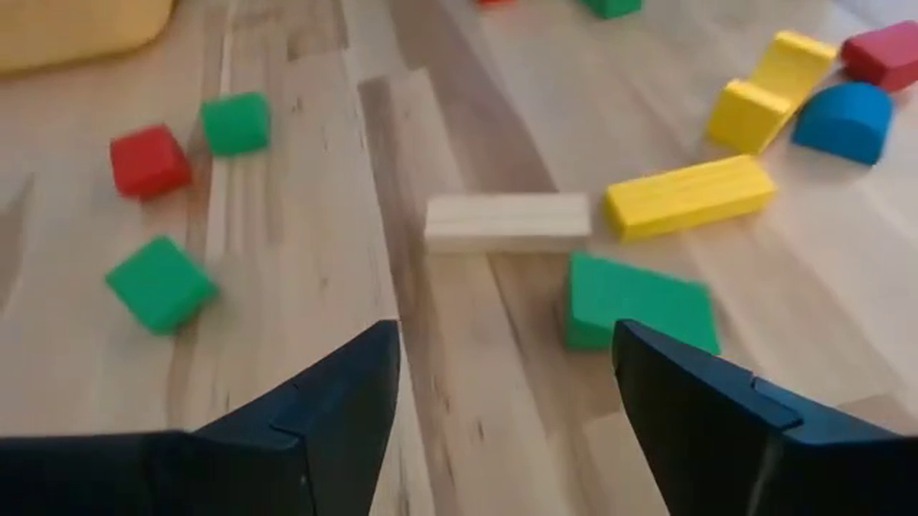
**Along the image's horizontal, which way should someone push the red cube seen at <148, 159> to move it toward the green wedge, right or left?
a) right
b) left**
a

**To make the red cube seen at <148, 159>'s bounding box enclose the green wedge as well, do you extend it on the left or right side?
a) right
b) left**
a

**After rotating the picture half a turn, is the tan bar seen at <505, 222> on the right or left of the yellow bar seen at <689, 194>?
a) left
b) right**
b

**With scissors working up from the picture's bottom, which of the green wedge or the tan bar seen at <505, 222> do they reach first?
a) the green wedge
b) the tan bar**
a

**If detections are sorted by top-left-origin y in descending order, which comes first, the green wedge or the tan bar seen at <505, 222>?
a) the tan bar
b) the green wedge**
b

